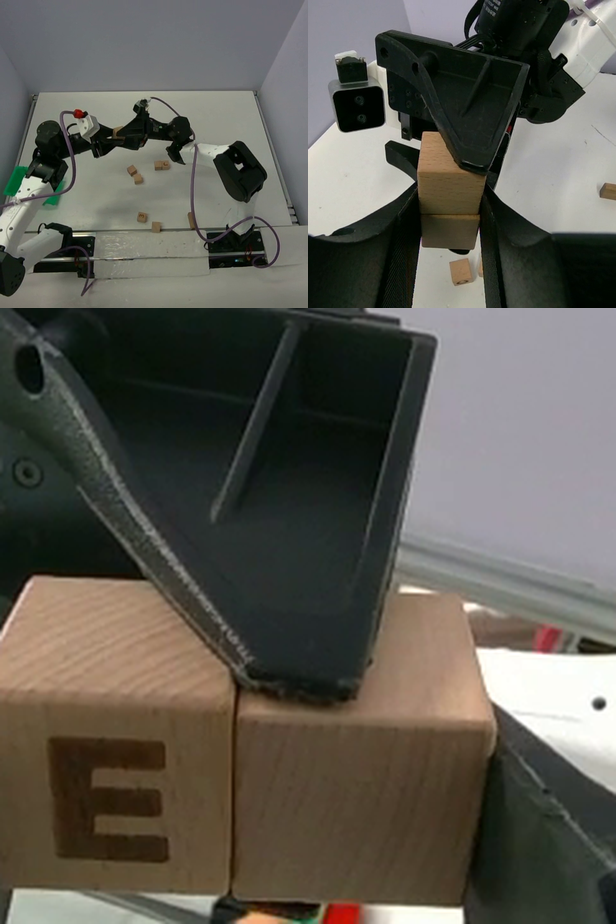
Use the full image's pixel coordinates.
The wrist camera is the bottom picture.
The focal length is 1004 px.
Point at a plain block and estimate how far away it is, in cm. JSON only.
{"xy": [360, 785], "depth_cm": 11.3}
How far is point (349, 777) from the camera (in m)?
0.113
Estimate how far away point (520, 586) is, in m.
0.820
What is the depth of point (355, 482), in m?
0.148
